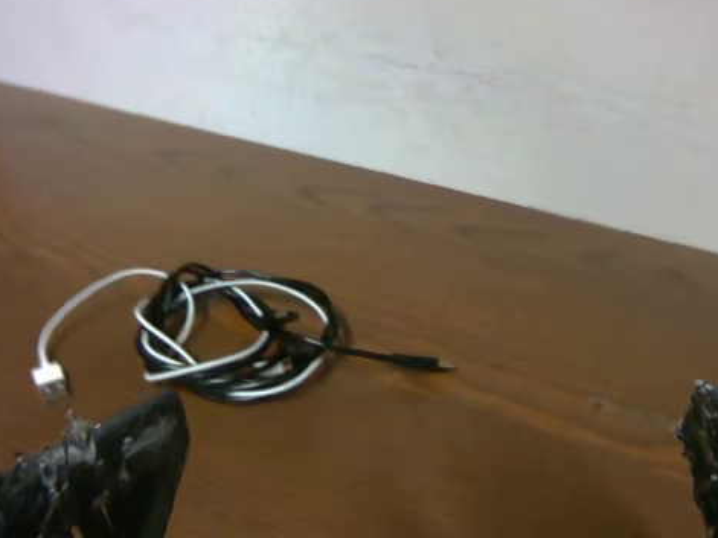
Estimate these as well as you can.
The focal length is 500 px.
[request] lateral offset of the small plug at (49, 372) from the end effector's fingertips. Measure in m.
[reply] 0.232 m to the left, more or less.
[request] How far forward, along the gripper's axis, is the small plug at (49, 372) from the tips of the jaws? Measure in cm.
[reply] Still 17.2 cm.
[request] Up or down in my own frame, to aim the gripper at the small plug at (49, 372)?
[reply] The gripper should go down.
